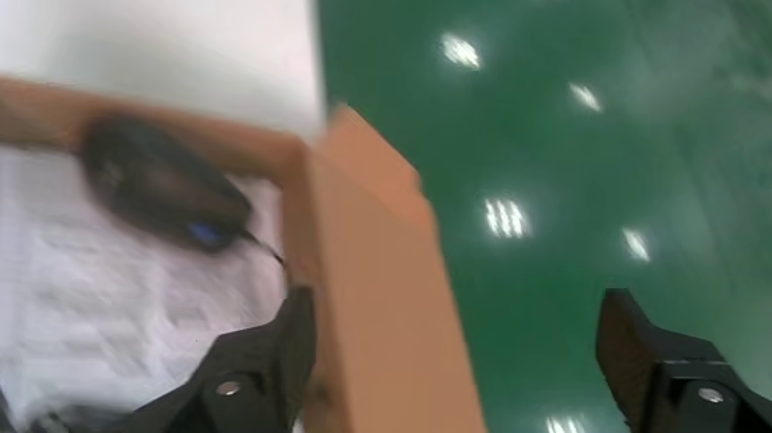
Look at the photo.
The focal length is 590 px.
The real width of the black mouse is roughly 5 cm.
